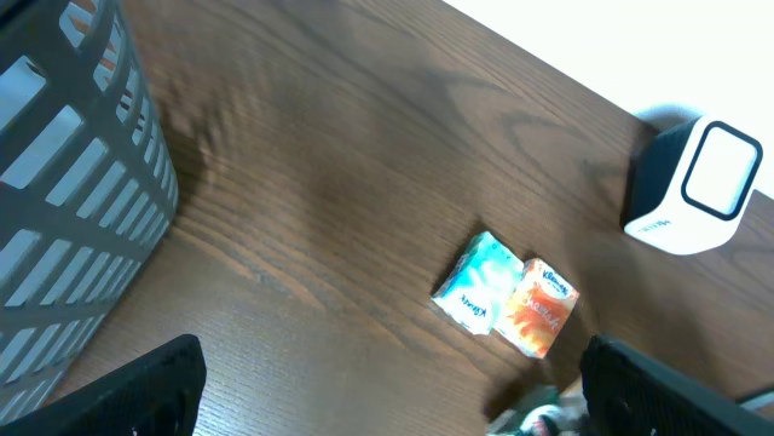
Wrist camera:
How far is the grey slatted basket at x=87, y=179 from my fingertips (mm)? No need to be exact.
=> From the end effector fingertips to the grey slatted basket at x=87, y=179 it is 177 millimeters.
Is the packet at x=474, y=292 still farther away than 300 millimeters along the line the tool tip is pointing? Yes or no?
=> No.
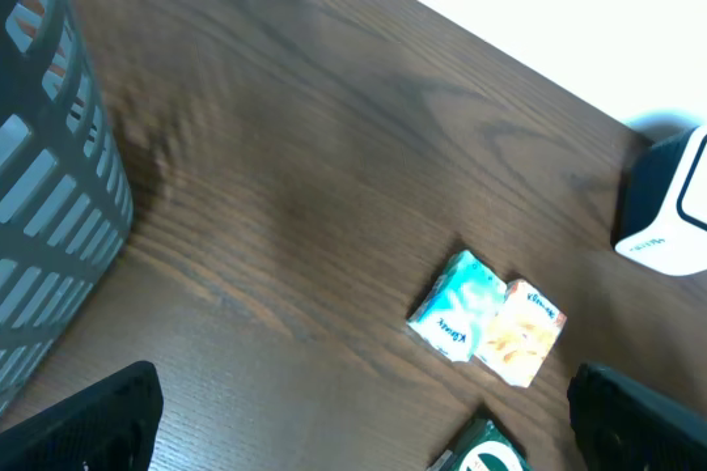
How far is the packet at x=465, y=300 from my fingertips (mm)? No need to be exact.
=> From the end effector fingertips to the packet at x=465, y=300 it is 252 millimeters.
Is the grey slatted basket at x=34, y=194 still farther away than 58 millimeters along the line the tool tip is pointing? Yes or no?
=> Yes.
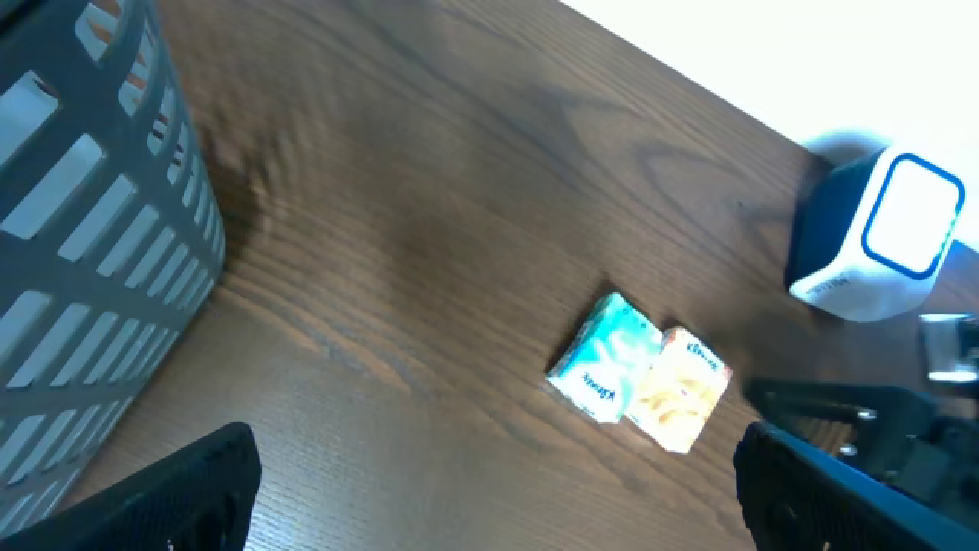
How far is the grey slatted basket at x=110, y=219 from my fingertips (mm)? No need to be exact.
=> From the end effector fingertips to the grey slatted basket at x=110, y=219 it is 176 millimeters.
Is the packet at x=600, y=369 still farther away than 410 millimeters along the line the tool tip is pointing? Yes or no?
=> No.
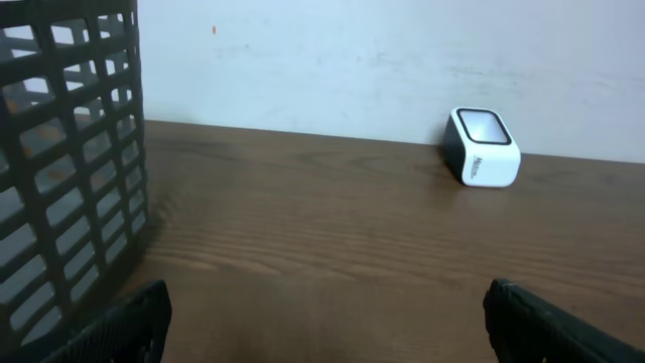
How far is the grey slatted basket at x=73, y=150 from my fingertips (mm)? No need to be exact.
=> From the end effector fingertips to the grey slatted basket at x=73, y=150 it is 186 millimeters.
